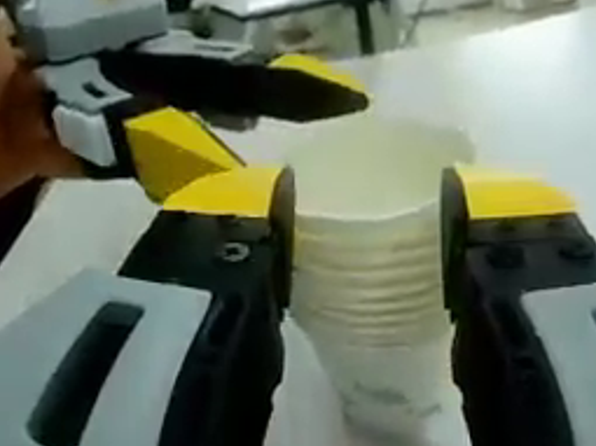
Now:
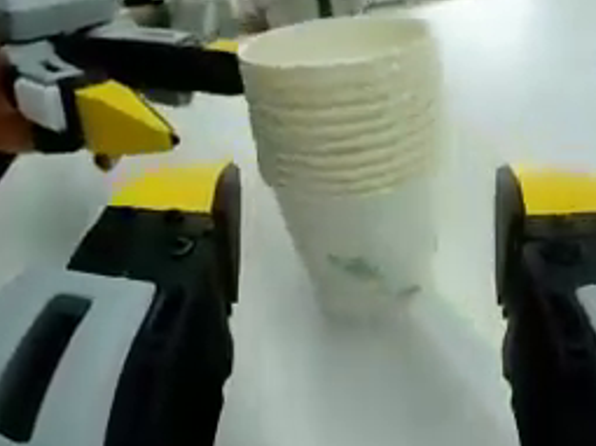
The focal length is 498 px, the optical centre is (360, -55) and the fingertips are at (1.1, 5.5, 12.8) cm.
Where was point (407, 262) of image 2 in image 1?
[430, 386]
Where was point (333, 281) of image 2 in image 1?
[360, 403]
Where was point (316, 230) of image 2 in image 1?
[343, 362]
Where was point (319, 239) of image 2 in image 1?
[348, 365]
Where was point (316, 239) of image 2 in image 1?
[346, 364]
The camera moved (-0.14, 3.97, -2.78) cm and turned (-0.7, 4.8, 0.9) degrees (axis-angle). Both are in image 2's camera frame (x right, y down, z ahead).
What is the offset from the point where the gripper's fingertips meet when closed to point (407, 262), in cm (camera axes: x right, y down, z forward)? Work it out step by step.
Match in image 1: (430, 386)
Lens distortion: too large to triangulate
Depth by eye ≈ 16.0 cm
Right of the camera ≈ 1.8 cm
Down from the camera ≈ 12.1 cm
From the fingertips = (right, down, depth) - fingertips = (1.8, 12.1, 16.0) - (1.1, 5.5, 12.8) = (0.7, 6.6, 3.2) cm
Is that point where the fingertips would close? no
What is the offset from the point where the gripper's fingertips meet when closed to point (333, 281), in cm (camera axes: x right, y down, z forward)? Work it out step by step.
Match in image 1: (360, 403)
Lens distortion: too large to triangulate
Depth by eye ≈ 16.2 cm
Right of the camera ≈ -1.1 cm
Down from the camera ≈ 13.2 cm
From the fingertips = (right, down, depth) - fingertips = (-1.1, 13.2, 16.2) - (1.1, 5.5, 12.8) = (-2.2, 7.7, 3.4) cm
Is that point where the fingertips would close? no
